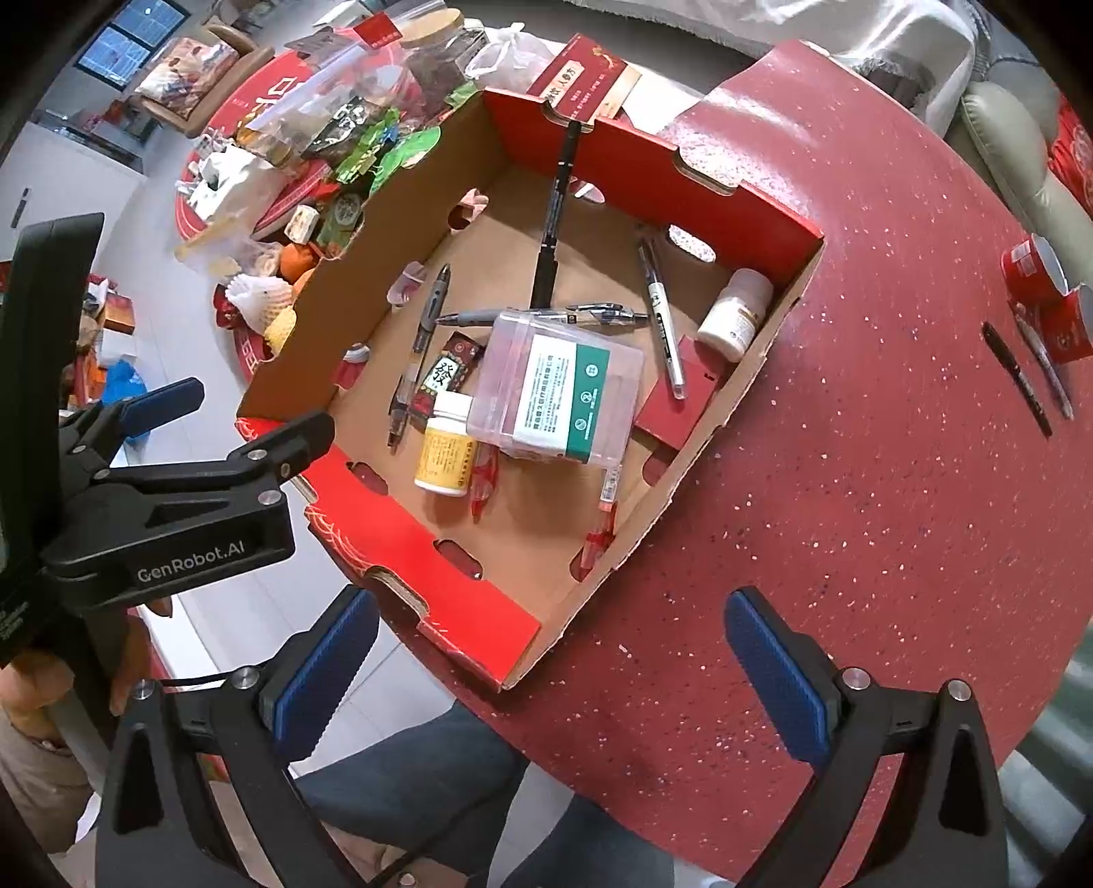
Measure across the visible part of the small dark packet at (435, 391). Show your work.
Physical size ≈ 6.9 cm
Edges: (417, 421), (470, 338)
Size in pixels = sqrt((470 - 417)^2 + (421 - 338)^2) = 98 px
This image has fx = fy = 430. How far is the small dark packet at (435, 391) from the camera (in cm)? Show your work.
Depth = focal length * physical size / size in pixels = 430 * 6.9 / 98 = 30.3 cm
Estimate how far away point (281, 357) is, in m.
0.24
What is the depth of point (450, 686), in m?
0.30
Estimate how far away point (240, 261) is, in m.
0.49
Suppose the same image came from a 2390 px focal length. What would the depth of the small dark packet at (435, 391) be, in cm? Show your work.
Depth = focal length * physical size / size in pixels = 2390 * 6.9 / 98 = 168.3 cm
